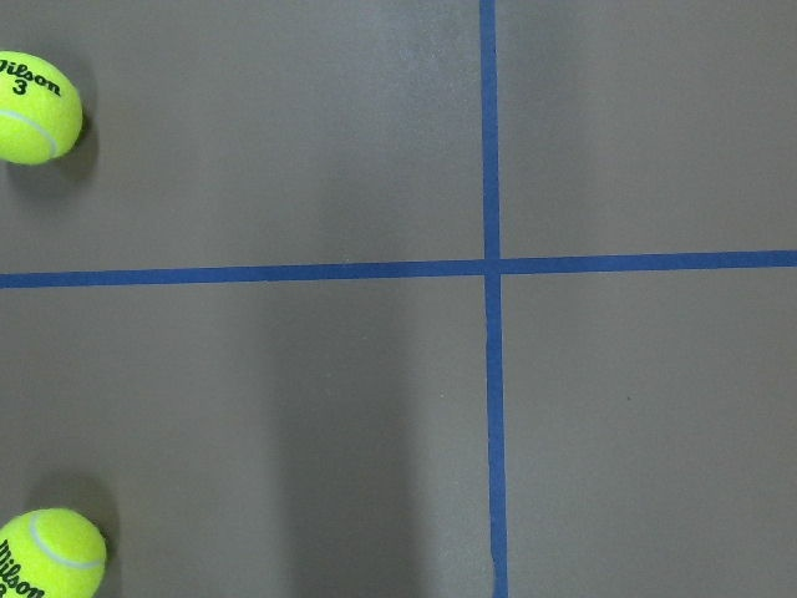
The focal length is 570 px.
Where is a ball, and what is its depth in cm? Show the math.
Pixel: (40, 102)
Edges: (41, 59), (41, 162)
Apparent size = 162 - 59 = 103 px
Actual size ≈ 6.3 cm
Distance from the camera = focal length * actual size / apparent size = 570 * 6.3 / 103 = 34.9 cm
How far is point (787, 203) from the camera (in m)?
0.350
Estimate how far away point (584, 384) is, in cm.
35.9
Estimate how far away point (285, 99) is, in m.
0.382
